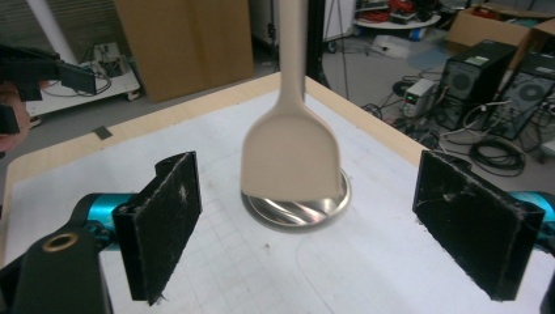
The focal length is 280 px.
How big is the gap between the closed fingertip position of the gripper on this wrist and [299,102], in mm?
139

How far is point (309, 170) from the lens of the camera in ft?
0.892

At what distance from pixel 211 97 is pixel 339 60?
1.915m

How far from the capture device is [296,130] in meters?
0.254

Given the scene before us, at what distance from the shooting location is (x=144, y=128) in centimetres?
53.4

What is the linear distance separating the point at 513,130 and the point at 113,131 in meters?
1.731

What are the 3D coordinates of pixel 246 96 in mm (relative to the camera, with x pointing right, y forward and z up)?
(-64, 613, 132)

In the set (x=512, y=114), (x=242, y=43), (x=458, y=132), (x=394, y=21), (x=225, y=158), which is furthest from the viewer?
(x=394, y=21)

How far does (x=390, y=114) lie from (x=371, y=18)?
1416 millimetres

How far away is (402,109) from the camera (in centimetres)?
163.3

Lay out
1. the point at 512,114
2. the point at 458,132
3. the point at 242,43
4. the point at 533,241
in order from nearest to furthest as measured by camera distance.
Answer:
the point at 533,241
the point at 512,114
the point at 458,132
the point at 242,43

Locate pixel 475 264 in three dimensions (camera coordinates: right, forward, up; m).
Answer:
(0.052, 0.073, -0.028)

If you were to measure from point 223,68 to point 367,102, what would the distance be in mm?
999

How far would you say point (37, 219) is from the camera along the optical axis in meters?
0.364

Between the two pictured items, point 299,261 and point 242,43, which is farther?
point 242,43

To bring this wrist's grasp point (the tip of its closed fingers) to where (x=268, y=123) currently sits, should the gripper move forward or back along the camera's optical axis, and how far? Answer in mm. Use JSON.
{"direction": "forward", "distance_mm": 141}

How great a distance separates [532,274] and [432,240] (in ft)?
0.304

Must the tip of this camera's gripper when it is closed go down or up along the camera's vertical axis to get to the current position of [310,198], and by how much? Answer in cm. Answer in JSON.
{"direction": "down", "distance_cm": 3.3}

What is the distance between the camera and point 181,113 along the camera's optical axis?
0.572 metres

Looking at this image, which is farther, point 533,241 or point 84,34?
point 84,34

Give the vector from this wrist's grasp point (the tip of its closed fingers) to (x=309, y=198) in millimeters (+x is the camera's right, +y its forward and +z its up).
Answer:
(24, 174, -33)

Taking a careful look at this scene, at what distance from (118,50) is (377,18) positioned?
2.241 meters

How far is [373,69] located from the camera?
2159 millimetres

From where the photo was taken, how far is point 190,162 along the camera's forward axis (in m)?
0.096

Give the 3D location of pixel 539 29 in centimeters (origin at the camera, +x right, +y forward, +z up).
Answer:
(170.8, 183.7, 83.1)

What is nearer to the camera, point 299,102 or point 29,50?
point 299,102

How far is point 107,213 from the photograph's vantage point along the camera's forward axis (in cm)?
7.3
